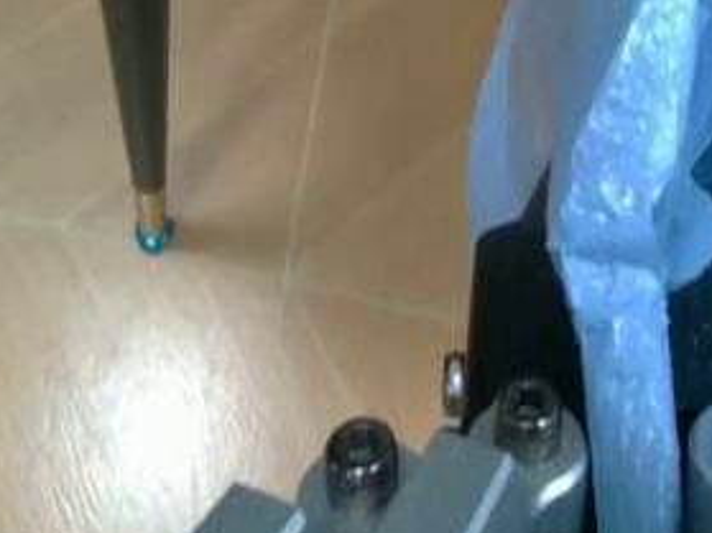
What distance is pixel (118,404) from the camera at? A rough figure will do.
79 centimetres.
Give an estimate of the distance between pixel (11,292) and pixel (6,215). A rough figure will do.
5 centimetres.
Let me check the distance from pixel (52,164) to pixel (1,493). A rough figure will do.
22 centimetres.
